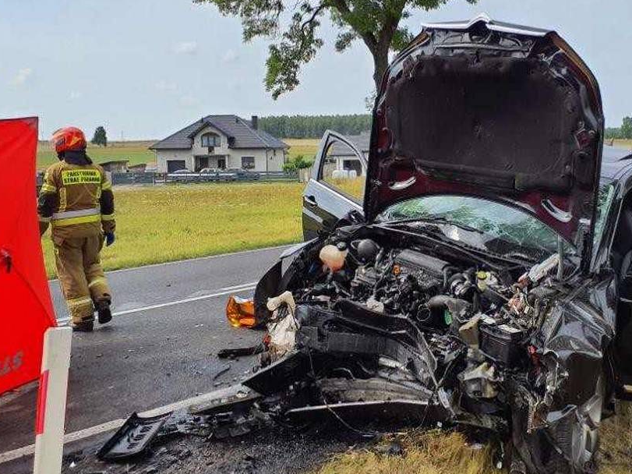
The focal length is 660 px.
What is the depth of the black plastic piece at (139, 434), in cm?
357.0
